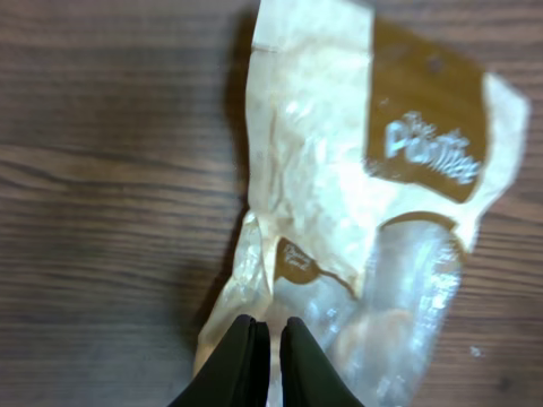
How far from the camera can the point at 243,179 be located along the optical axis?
0.17 meters

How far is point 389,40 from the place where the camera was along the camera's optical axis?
138mm

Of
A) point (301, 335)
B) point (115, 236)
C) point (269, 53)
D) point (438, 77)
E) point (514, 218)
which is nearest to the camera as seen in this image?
point (301, 335)

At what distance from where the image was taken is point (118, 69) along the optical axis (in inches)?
6.12

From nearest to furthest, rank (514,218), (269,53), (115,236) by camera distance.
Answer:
(269,53), (115,236), (514,218)

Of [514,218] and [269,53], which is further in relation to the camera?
[514,218]

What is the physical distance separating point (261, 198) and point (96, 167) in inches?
2.95

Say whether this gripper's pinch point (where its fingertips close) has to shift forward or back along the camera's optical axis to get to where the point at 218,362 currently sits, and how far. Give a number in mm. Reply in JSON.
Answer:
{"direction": "back", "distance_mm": 27}

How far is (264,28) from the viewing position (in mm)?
125

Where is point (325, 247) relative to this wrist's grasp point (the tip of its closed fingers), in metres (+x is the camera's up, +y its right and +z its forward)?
(0.018, 0.021, 0.042)

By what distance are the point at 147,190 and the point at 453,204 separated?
134 millimetres

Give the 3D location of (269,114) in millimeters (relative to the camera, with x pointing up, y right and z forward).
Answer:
(31, -1, 128)

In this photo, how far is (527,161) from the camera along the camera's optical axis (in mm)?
201

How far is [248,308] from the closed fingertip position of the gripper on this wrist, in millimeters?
78

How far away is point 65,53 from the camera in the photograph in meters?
0.15

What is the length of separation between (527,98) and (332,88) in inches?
5.30

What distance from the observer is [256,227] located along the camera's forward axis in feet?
0.55

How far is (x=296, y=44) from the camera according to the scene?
0.411 ft

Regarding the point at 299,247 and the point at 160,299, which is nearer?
the point at 299,247

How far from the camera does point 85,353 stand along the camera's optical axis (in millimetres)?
174

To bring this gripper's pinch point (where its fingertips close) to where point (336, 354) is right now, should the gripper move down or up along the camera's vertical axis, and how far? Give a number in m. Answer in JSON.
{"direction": "down", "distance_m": 0.032}

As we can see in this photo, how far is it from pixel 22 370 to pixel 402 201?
18.7cm

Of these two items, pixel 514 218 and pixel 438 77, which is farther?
pixel 514 218

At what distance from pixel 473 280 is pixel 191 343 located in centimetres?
15.9

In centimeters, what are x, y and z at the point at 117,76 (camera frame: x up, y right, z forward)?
(5.4, -6.6, 15.6)

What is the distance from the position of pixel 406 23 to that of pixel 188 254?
152mm

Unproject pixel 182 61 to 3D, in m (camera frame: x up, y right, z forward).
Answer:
(0.062, -0.039, 0.160)
